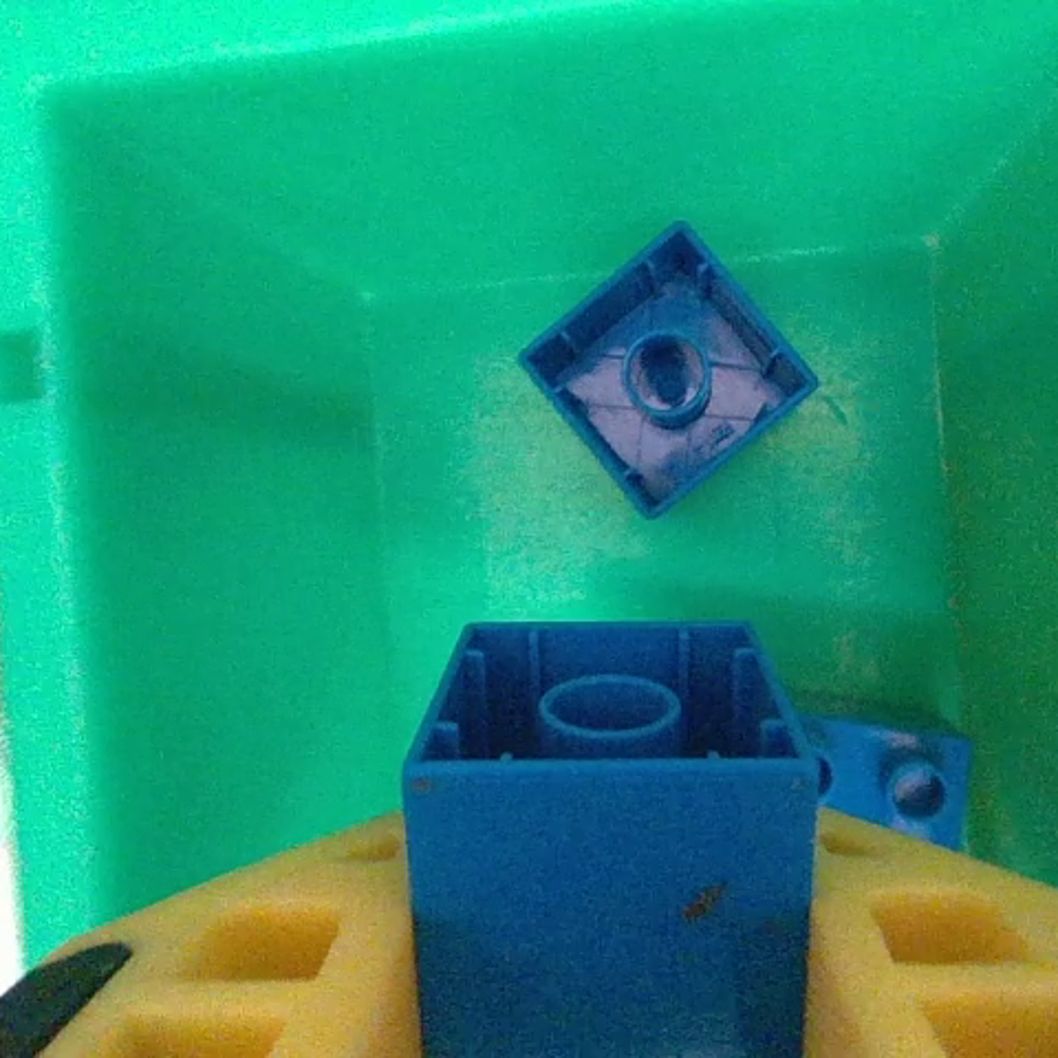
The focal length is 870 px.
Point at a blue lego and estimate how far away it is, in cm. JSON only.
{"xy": [609, 781], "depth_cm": 6.4}
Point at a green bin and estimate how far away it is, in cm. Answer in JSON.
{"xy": [276, 232], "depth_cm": 11.8}
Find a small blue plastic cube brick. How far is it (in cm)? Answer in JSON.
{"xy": [902, 781], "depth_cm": 12.7}
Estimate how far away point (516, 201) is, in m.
0.115
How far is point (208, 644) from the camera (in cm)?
10.0
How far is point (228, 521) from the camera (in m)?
0.106
